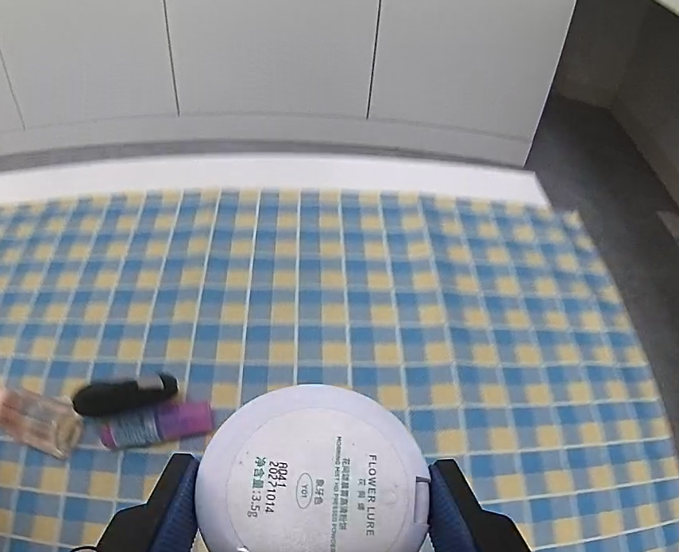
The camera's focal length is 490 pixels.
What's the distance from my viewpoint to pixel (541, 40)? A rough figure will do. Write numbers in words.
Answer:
thirty-nine inches
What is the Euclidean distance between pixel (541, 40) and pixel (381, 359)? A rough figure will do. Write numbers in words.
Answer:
forty-one inches
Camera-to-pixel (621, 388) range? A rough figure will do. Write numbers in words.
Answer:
eleven inches
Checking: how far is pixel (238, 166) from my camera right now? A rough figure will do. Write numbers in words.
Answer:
fifteen inches
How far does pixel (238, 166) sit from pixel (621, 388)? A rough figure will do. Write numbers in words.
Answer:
thirteen inches
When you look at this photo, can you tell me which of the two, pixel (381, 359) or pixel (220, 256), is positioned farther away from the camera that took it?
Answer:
pixel (220, 256)
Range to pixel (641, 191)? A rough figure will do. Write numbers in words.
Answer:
fifty-one inches
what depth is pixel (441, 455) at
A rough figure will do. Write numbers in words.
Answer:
nine inches
